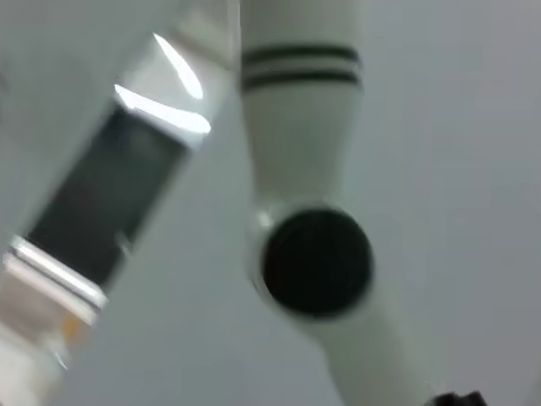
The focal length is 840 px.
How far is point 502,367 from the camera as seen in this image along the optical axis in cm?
60.1

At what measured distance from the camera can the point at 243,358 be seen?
591 millimetres

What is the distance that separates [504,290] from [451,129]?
0.121 metres

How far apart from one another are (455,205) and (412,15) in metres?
0.142

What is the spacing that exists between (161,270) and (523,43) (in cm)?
30.7

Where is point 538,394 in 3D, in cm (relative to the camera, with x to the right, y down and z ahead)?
(18.8, 13.4, 59.8)

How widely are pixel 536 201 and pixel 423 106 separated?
105 mm

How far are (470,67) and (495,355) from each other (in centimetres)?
20.8

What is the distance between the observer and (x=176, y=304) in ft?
1.958

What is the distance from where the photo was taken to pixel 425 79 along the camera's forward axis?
24.43 inches

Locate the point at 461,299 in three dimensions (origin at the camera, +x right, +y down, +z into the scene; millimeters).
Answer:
(136, 70, 607)

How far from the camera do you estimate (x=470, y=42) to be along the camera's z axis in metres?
0.621

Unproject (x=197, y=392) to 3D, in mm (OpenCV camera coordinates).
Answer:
(-52, 135, 590)

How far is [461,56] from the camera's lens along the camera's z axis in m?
0.621

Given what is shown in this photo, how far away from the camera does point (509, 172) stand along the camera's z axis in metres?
0.614

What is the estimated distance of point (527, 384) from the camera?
1.965ft

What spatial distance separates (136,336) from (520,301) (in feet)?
0.901

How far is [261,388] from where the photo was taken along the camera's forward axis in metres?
0.588
